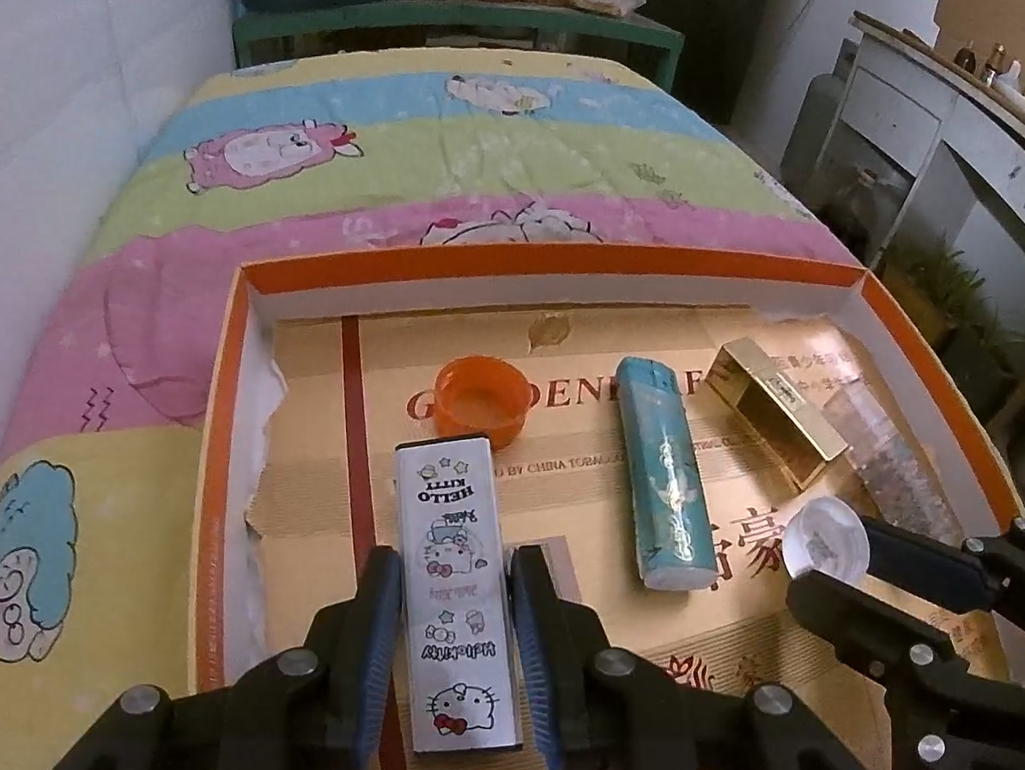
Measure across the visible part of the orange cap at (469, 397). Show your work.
Physical span ≈ 3.0 cm
Edge pixels: (433, 387), (528, 414)
Span in pixels = √((528 - 433)² + (414 - 387)²) = 99 px
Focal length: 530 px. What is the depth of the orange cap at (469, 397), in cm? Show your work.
Depth = focal length · physical span / span in pixels = 530 · 3.0 / 99 = 16.1 cm
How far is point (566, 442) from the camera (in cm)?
16.7
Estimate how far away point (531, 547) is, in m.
0.119
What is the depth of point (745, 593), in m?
0.137
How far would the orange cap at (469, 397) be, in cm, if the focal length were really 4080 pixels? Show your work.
Depth = focal length · physical span / span in pixels = 4080 · 3.0 / 99 = 123.6 cm
